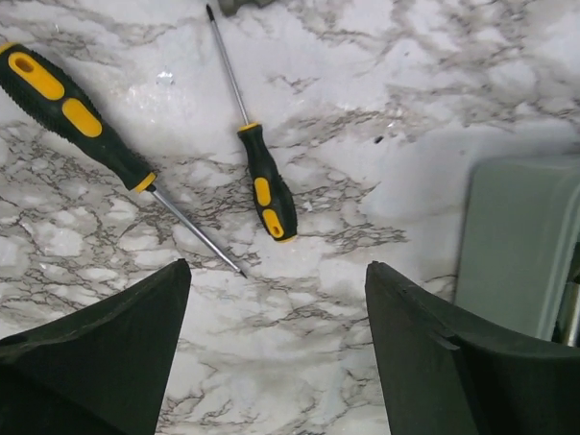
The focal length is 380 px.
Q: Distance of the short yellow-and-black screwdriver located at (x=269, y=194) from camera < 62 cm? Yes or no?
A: yes
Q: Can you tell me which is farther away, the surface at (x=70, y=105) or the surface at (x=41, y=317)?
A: surface at (x=41, y=317)
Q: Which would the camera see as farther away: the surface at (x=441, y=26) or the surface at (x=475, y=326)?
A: surface at (x=441, y=26)
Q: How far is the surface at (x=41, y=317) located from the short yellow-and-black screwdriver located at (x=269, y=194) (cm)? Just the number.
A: 18.9
